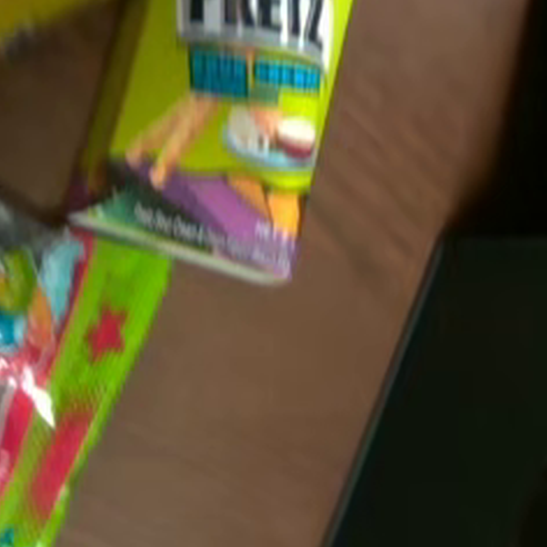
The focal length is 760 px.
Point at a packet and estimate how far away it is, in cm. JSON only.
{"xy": [216, 100], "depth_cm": 24.2}
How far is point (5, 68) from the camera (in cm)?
24.1
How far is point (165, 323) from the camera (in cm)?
26.8
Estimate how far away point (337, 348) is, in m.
0.305
